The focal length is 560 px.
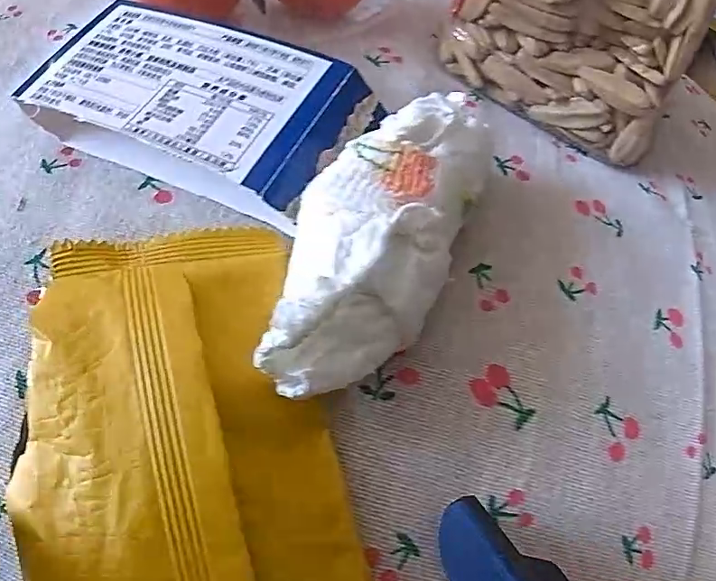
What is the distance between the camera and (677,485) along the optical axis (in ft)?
0.427

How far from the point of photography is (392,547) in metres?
0.113

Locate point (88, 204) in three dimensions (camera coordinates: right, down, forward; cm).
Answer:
(-7.5, -2.6, 14.4)

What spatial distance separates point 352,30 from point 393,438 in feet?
0.498

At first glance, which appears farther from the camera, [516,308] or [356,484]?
[516,308]

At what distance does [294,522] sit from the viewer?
102 mm

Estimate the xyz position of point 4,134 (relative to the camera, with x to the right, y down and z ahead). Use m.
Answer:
(-0.113, -0.056, 0.153)

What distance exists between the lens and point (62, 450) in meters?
0.095

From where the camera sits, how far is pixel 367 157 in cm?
12.9

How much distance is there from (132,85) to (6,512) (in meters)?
0.120

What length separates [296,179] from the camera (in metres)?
0.139

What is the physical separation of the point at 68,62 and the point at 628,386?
19.1 centimetres

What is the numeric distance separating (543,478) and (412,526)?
36mm

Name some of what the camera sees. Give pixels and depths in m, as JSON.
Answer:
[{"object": "crumpled tissue", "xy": [376, 250], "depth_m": 0.113}, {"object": "yellow wrapper", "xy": [190, 504], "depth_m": 0.093}]

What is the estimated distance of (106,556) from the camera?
87mm

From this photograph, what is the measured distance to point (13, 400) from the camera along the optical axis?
0.113 metres

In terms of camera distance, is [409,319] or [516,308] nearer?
[409,319]

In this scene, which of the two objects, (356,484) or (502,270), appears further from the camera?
(502,270)
